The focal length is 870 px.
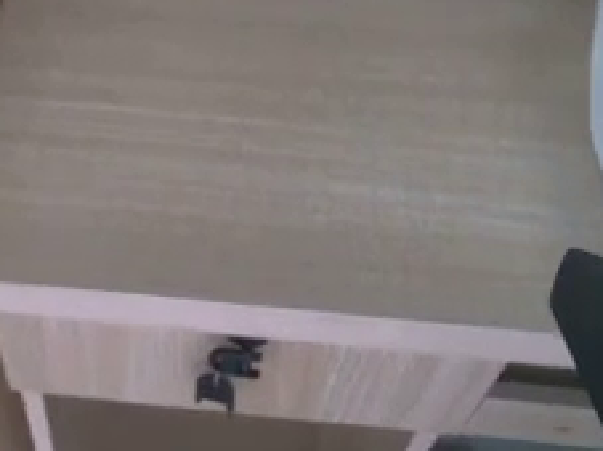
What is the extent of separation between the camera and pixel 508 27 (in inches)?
23.52

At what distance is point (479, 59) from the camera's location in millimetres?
573

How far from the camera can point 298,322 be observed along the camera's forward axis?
43.7 centimetres

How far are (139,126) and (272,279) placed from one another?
0.12 metres

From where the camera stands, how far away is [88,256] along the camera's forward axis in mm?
431

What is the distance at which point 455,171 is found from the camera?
50.9cm

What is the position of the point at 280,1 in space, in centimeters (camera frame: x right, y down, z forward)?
(-1.6, -14.0, 58.2)

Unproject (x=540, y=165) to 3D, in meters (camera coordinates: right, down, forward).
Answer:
(0.127, -0.030, 0.523)

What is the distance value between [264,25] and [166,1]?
0.06 m

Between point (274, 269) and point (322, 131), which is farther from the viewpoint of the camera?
point (322, 131)

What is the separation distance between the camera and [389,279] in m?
0.45

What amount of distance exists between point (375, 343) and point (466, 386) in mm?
97

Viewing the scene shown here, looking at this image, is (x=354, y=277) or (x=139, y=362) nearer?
(x=354, y=277)

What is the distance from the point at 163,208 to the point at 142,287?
0.05 meters

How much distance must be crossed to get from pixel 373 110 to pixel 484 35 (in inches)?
4.08

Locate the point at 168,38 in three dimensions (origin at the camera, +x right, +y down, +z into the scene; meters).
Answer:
(-0.082, -0.113, 0.544)

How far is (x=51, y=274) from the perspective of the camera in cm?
41.9

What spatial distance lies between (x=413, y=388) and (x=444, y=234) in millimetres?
100

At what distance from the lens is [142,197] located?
46.0 centimetres

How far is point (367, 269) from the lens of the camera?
45.4 centimetres
